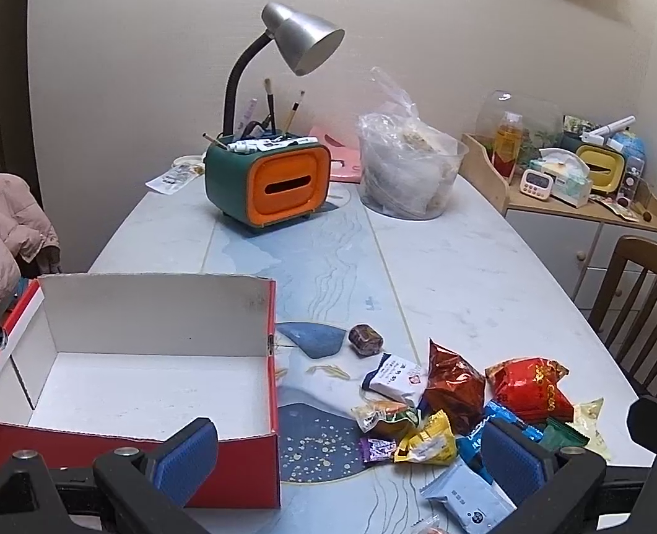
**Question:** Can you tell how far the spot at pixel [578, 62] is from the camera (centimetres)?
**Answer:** 113.1 centimetres.

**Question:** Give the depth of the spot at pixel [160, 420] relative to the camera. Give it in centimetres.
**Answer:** 43.0 centimetres.

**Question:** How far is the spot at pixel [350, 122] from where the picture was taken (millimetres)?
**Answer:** 1216 millimetres.

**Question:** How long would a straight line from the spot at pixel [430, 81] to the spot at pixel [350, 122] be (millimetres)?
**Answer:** 247 millimetres.

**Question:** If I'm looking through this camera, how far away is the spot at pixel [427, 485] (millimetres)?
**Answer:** 372 millimetres.

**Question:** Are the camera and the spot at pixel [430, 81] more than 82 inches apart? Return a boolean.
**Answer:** False

